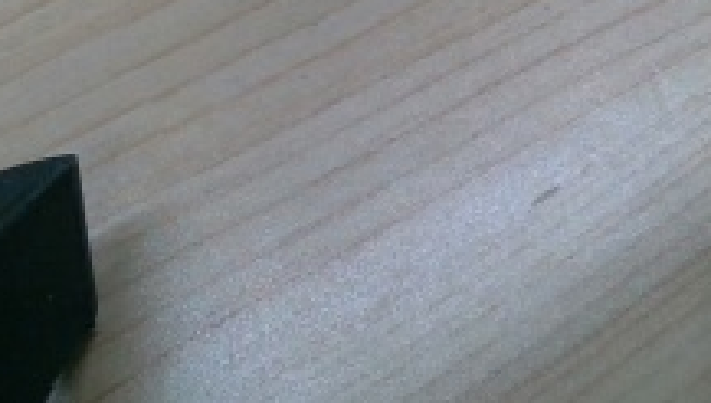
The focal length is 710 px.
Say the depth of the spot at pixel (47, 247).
It's about 8.2cm away.

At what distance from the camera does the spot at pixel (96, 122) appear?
It's 13.5cm away.

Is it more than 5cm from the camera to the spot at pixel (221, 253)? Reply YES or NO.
YES

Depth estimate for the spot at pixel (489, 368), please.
Somewhere near 11.9cm.

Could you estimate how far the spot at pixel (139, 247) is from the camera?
Depth: 12.6cm.

